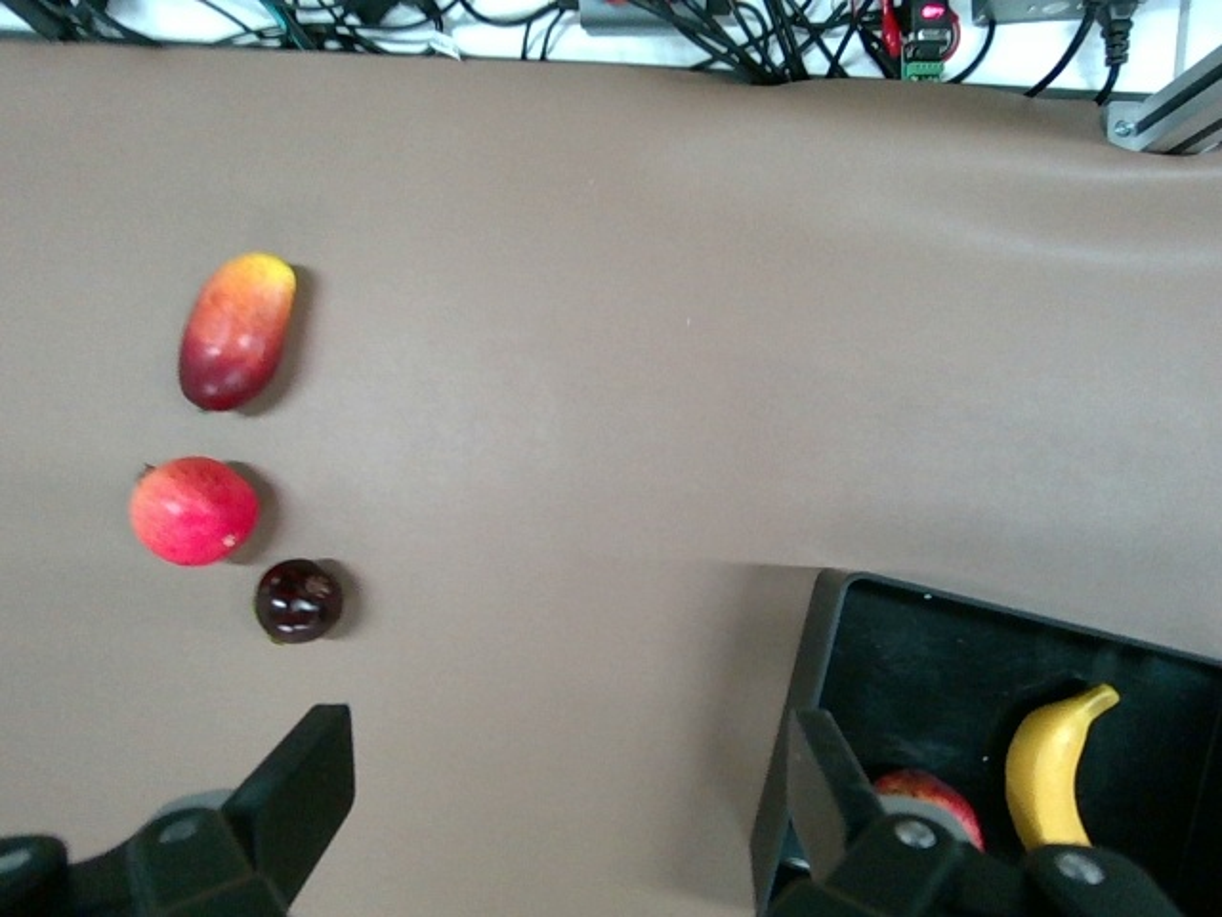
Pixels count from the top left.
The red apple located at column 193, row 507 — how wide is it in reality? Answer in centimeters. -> 7.6
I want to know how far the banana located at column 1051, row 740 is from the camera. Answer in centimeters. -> 50.0
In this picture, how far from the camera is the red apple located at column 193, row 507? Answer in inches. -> 19.9
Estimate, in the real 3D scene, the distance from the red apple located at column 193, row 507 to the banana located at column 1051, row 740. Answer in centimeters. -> 60.8
